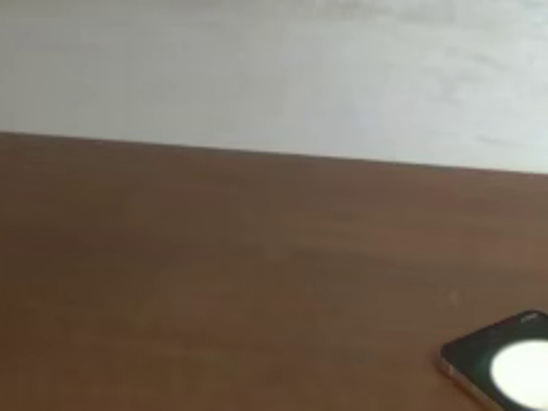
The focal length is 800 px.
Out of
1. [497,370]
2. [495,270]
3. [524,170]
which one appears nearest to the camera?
[497,370]

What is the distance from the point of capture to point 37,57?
0.692 metres

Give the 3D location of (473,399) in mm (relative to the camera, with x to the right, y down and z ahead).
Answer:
(97, 94, 372)

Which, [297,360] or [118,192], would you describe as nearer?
[297,360]

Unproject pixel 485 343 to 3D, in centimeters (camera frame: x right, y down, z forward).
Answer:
(11.2, 7.3, 40.6)

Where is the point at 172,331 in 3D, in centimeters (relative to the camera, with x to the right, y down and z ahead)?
(-5.4, 7.0, 44.6)

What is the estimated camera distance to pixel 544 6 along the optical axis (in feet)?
1.794

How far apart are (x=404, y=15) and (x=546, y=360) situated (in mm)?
294

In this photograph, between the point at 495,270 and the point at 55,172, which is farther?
the point at 55,172

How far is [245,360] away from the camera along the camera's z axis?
1.366 feet

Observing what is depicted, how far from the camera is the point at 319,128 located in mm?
640

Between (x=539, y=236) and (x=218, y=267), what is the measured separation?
0.694 feet

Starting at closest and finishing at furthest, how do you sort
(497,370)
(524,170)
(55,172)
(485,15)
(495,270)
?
(497,370) < (495,270) < (485,15) < (524,170) < (55,172)

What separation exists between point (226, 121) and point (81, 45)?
0.427 ft

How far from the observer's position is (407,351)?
0.411m

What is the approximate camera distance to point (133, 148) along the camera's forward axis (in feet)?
2.297

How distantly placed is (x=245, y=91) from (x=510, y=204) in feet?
0.746

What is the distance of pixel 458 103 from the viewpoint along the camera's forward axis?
596mm

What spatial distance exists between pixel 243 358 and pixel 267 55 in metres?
0.287

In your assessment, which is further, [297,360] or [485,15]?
[485,15]

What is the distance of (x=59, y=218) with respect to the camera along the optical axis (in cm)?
58.5

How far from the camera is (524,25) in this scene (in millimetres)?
557
